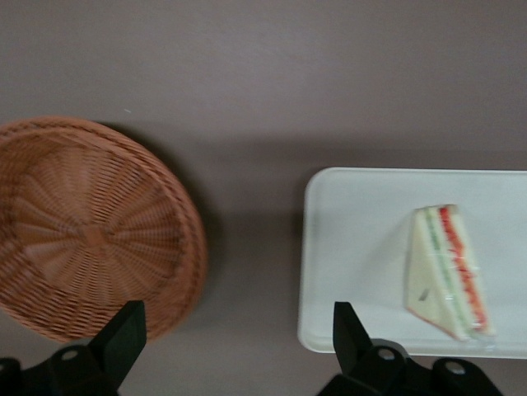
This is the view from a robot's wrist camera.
The pale white bread sandwich: how long?
[A] 0.286 m
[B] 0.145 m
[C] 0.564 m
[B] 0.145 m
